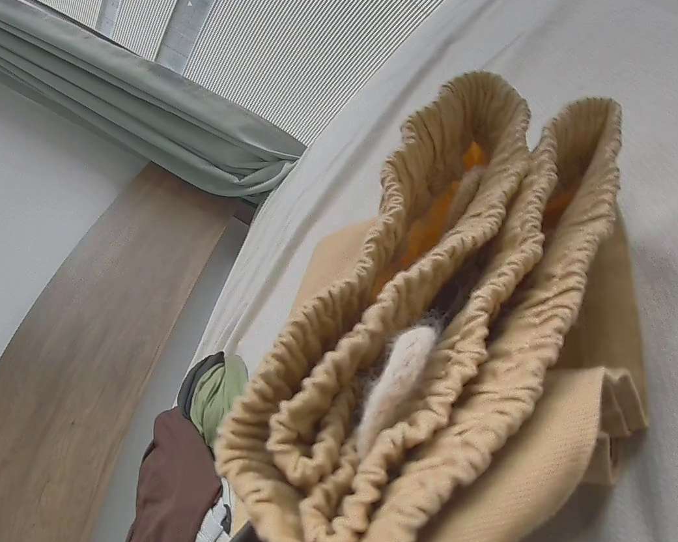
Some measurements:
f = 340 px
What's the as-the-crow-flies distance from the point at (x=527, y=32) to the point at (x=150, y=5), in inches? Round it. -> around 49 inches
i need the depth for the point at (x=211, y=268)
Use inches. Round it. -> around 44 inches
Which would the camera see as farther away: the point at (x=527, y=32) or the point at (x=158, y=462)? -> the point at (x=158, y=462)
